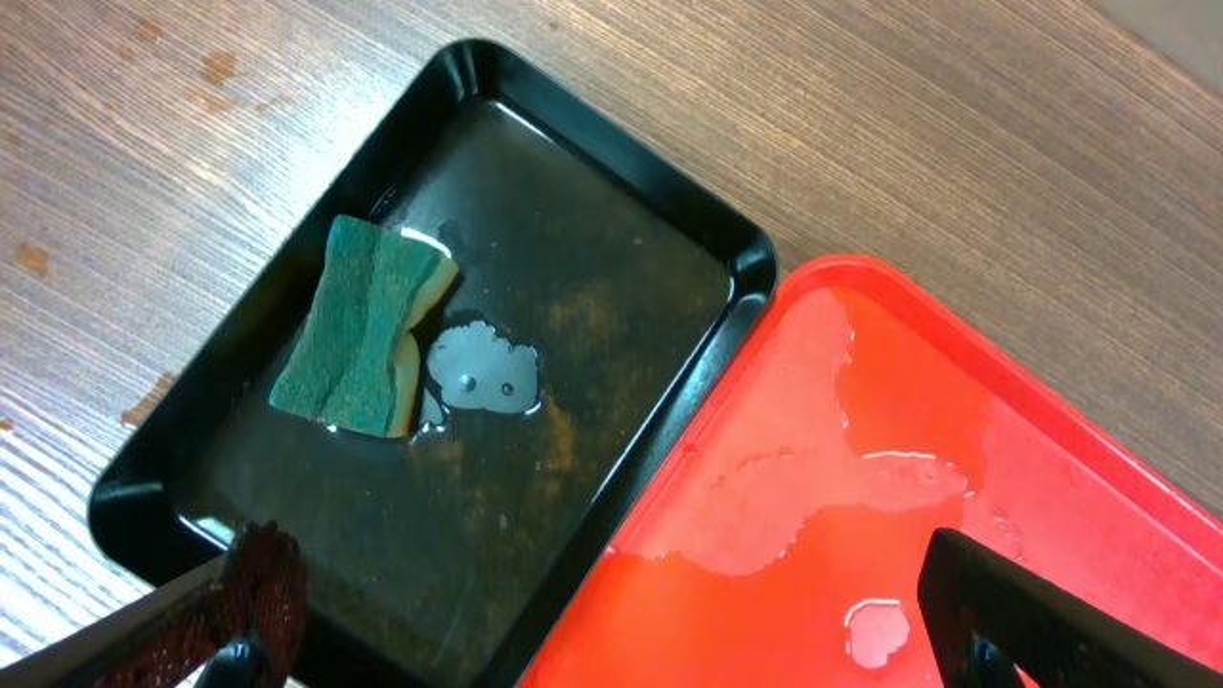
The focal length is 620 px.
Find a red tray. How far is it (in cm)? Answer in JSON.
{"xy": [876, 432], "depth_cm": 32.6}
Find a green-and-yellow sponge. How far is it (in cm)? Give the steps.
Pixel: (346, 383)
Opposite edges: (334, 425), (398, 233)
Size in pixels = √((398 - 334)² + (425 - 233)²) = 202 px
Real size ≈ 9.0 cm
Distance = focal length × real size / size in pixels = 620 × 9.0 / 202 = 27.6 cm
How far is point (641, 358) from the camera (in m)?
0.315
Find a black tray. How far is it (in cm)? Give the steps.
Pixel: (451, 522)
Opposite edges: (263, 270), (618, 524)
Size in pixels = √((618 - 263)² + (524 - 270)²) = 437 px
Real size ≈ 19.5 cm
Distance = focal length × real size / size in pixels = 620 × 19.5 / 437 = 27.7 cm
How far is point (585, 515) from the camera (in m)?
0.305
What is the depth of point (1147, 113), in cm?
36.8
